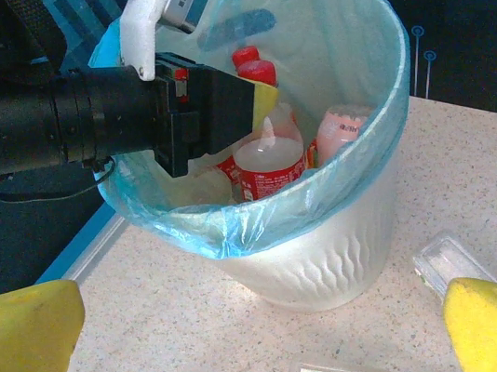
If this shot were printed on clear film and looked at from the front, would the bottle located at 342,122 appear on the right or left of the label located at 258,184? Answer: right
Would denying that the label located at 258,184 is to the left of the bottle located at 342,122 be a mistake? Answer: yes
